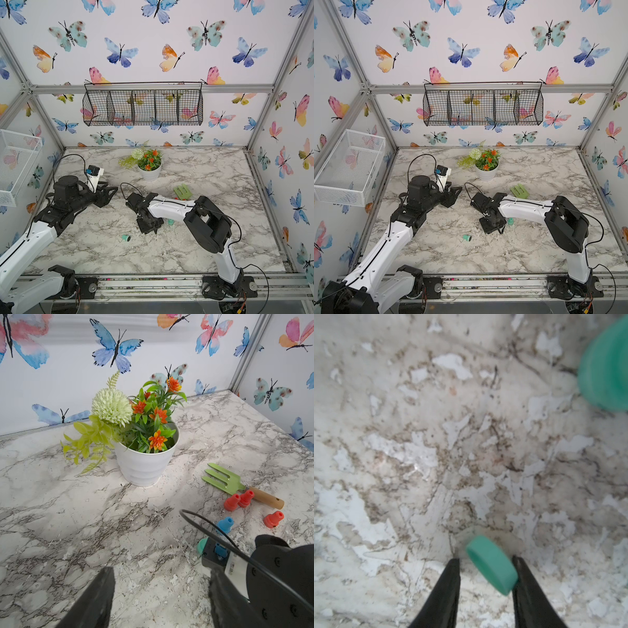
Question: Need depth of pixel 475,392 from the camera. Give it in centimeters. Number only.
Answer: 6.8

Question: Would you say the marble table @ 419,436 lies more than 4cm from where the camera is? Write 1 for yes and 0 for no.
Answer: 1

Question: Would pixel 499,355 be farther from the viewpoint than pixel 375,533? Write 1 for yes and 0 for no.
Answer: 0

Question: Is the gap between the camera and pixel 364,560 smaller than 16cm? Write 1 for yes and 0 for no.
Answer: 1

